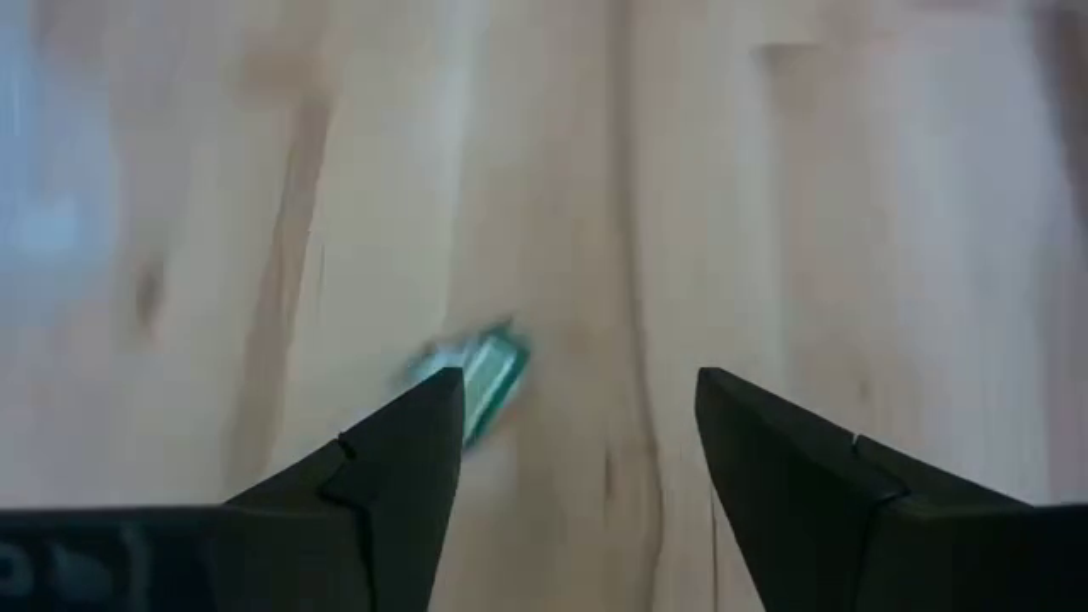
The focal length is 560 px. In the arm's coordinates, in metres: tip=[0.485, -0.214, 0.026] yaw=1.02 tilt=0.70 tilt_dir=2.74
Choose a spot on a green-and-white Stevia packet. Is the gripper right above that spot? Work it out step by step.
Green-and-white Stevia packet: pixel (480, 378)
Spot straight below the gripper: (598, 418)
Offset right in the image ~ -0.027 m
Offset up in the image ~ 0.008 m
Image right, in the arm's axes = (cos(yaw), sin(yaw)) = (cos(1.02), sin(1.02)) = (0.523, 0.852)
Image up, in the arm's axes = (-sin(yaw), cos(yaw)) = (-0.852, 0.523)
Move = offset right * image right + offset up * image up = -0.027 * (0.523, 0.852) + 0.008 * (-0.852, 0.523) = (-0.021, -0.019) m
New position = tip + move = (0.485, -0.214) + (-0.021, -0.019) = (0.464, -0.233) m
Length of the move = sqrt((-0.021)**2 + (-0.019)**2) = 0.028 m
Lined up (within 0.02 m)? 0.028 >= 0.02, so no
